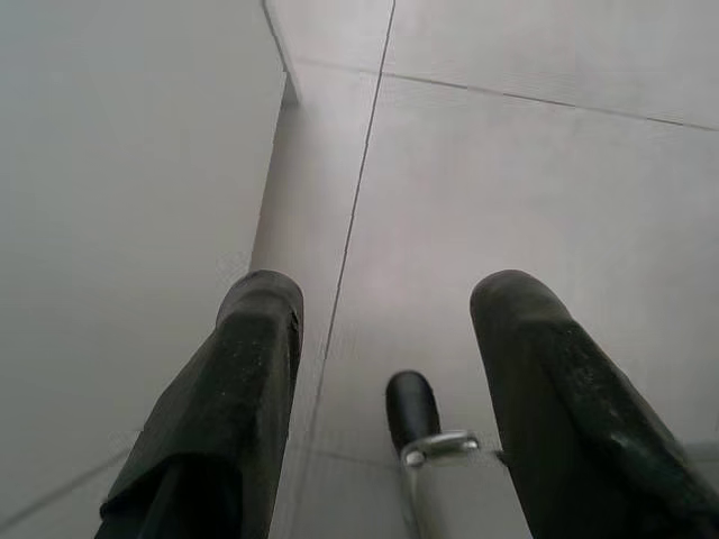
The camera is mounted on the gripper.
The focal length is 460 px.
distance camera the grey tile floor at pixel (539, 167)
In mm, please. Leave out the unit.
677
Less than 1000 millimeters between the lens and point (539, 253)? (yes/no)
Yes.
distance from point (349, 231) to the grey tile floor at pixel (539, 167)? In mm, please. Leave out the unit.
297
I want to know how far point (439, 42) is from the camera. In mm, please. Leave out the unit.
694
